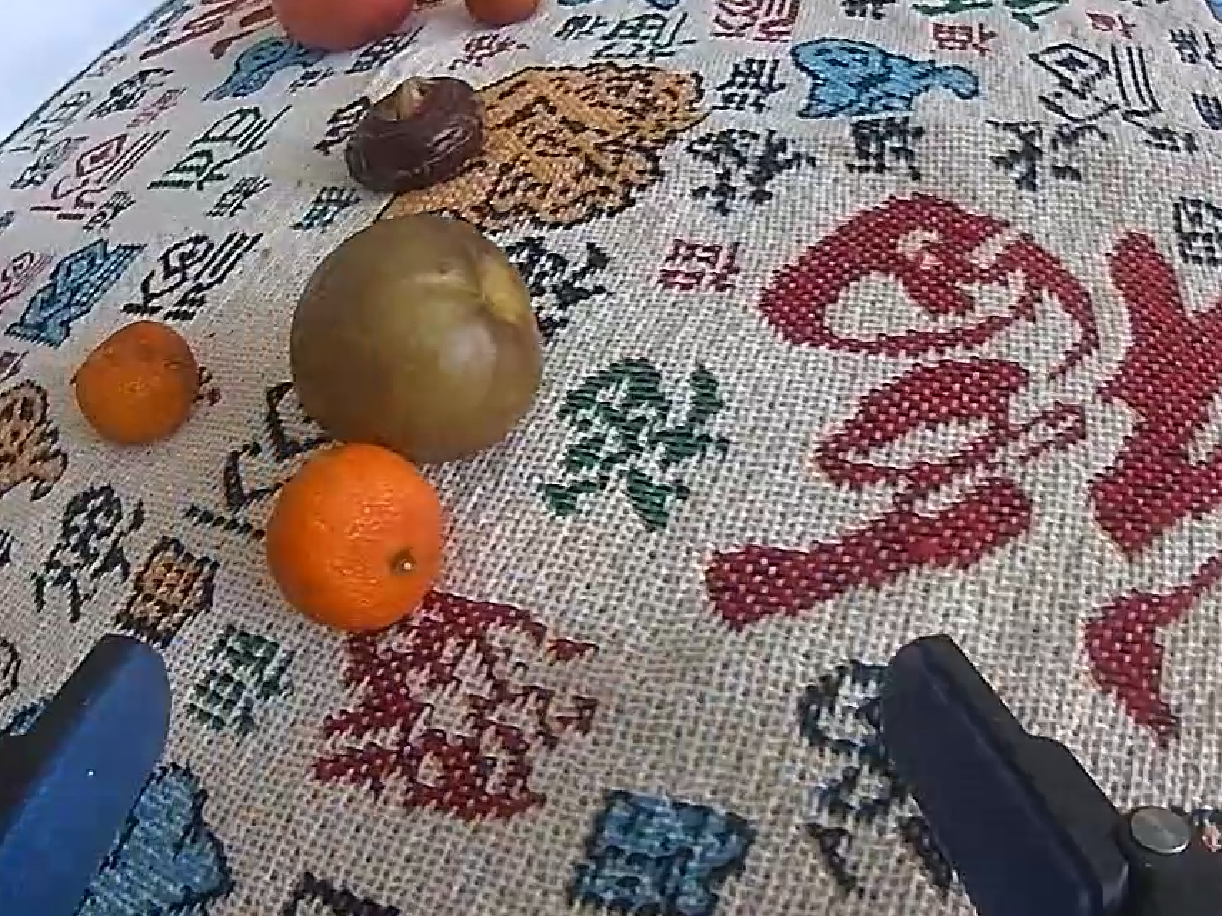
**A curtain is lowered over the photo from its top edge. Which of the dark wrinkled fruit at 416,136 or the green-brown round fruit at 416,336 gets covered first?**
the dark wrinkled fruit

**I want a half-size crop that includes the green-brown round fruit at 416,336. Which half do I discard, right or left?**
right

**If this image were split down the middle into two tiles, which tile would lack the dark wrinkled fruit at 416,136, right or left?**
right

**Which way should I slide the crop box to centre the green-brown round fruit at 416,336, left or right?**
left

